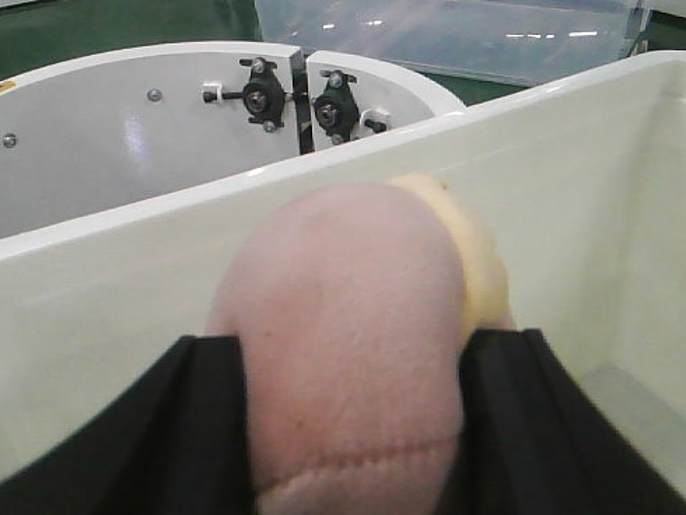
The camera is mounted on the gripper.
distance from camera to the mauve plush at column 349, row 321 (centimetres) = 10.0
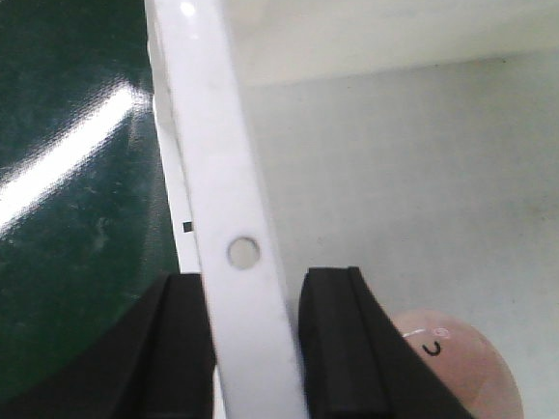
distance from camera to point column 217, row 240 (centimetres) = 9.8
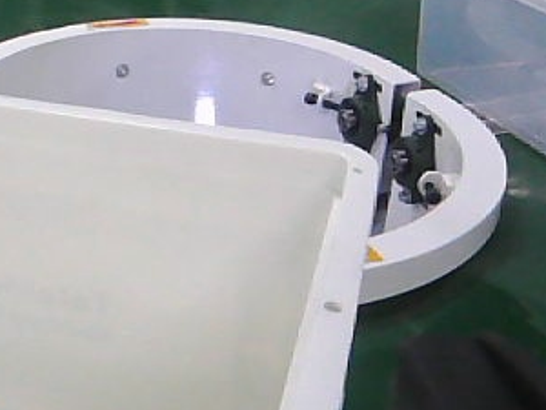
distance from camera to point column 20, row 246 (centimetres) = 51.3
